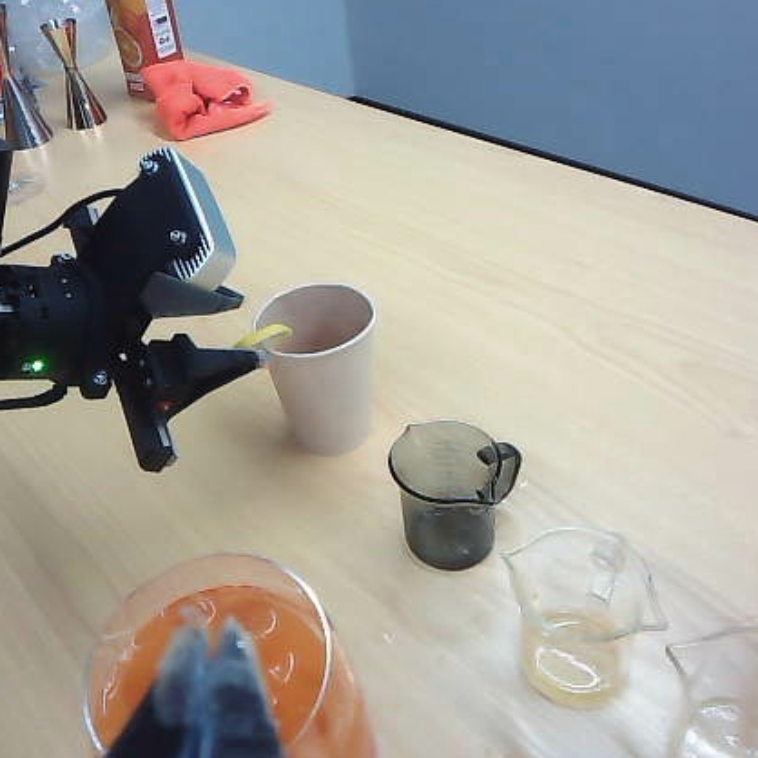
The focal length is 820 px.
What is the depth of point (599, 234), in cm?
69.5
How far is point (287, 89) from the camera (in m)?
1.065
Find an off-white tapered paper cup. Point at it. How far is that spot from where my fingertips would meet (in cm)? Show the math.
Where the fingertips would meet: pixel (214, 644), depth ≈ 9.6 cm
Off-white tapered paper cup: pixel (323, 363), depth ≈ 48.5 cm
Forward = object depth - fingertip depth = 48.5 - 9.6 = 38.9 cm
Right of the fingertips ≈ 2.8 cm
Down from the fingertips ≈ -1.4 cm
Straight-line distance = sqrt(forward^2 + right^2 + down^2) = sqrt(38.9^2 + 2.8^2 + (-1.4)^2) = 39.0 cm
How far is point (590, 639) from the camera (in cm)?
41.1
